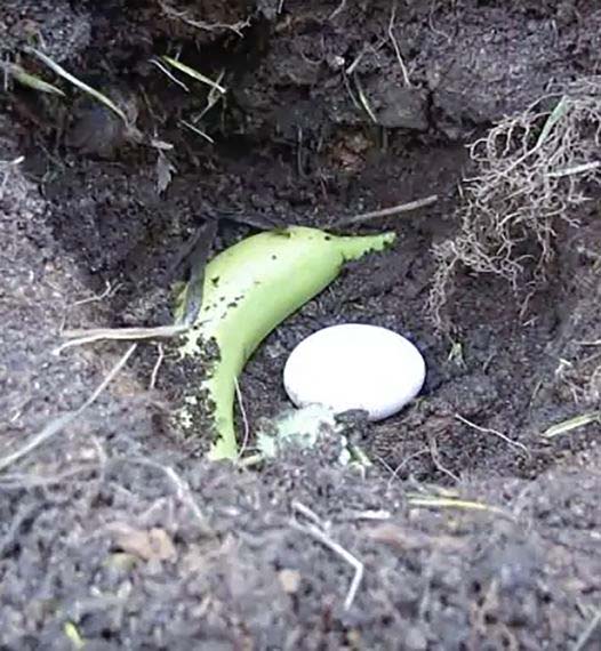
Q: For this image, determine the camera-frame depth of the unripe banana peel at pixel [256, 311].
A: 87.1 centimetres or so.
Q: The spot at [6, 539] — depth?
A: Roughly 64.8 centimetres.
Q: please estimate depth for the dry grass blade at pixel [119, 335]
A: About 76.5 centimetres.
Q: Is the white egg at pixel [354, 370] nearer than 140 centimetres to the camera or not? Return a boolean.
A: true
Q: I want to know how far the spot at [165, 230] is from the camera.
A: I'd say 89.0 centimetres.
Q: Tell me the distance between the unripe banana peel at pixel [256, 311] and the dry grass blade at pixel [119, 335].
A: 11.8 centimetres or so.
